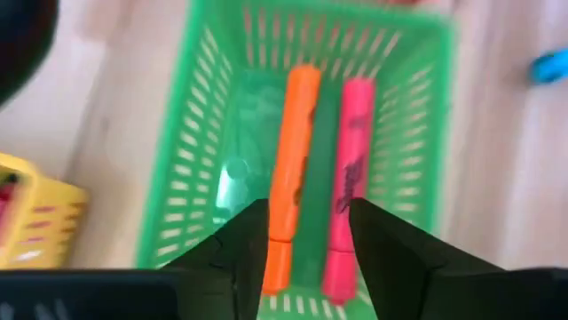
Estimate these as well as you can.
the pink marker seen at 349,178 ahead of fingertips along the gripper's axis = 4.2 cm
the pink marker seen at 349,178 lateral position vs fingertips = right by 2.3 cm
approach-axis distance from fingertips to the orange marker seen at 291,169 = 4.5 cm
